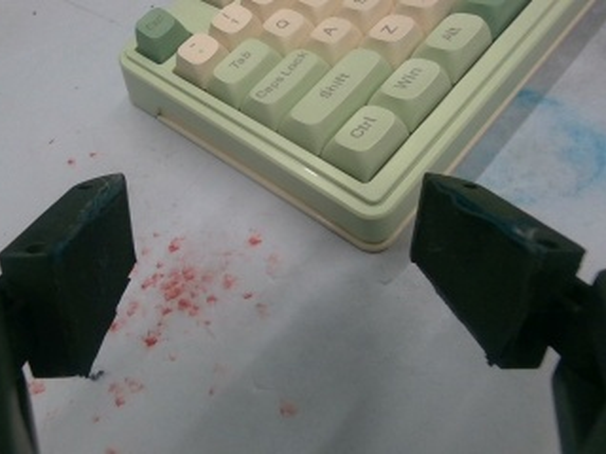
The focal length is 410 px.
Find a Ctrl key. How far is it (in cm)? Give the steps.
Position in the image: (374, 135)
Edge pixels: (342, 169), (391, 113)
Size in the image = sqrt((391 - 342)^2 + (169 - 113)^2) = 74 px
Actual size ≈ 2.3 cm
Depth = focal length * actual size / size in the image = 410 * 2.3 / 74 = 12.7 cm
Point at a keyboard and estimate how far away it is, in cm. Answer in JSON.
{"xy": [341, 95], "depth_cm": 13.2}
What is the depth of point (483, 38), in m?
0.13
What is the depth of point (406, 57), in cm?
14.0
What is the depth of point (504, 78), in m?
0.13
